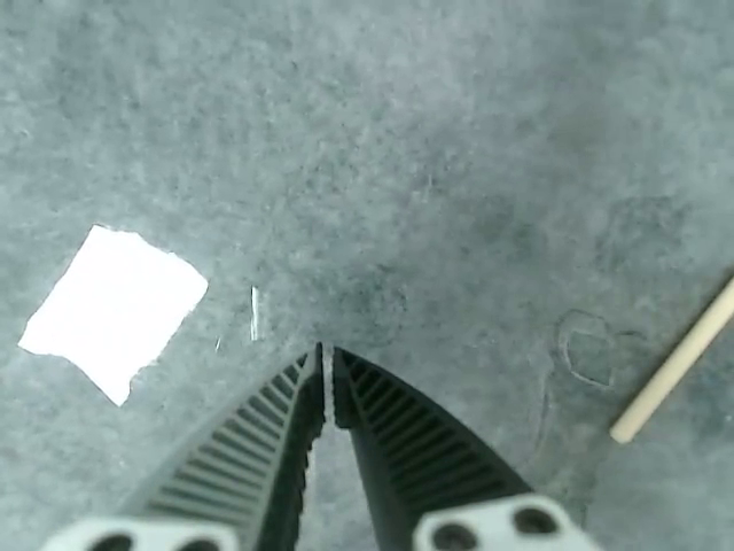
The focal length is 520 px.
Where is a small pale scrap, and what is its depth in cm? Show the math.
Pixel: (126, 293)
Opposite edges: (76, 365), (157, 248)
Span in the image = sqrt((157 - 76)^2 + (365 - 248)^2) = 142 px
True span ≈ 3.9 cm
Distance from the camera = focal length * true span / span in the image = 520 * 3.9 / 142 = 14.3 cm
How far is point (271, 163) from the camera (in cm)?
13.5
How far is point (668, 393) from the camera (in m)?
0.161
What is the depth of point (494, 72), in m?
0.136
